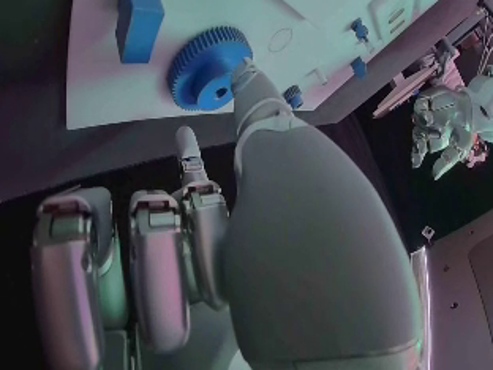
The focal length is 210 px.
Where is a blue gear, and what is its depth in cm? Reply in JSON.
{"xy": [201, 71], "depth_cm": 12.3}
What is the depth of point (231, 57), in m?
0.127
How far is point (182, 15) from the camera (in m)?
0.097
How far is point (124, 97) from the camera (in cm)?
12.2
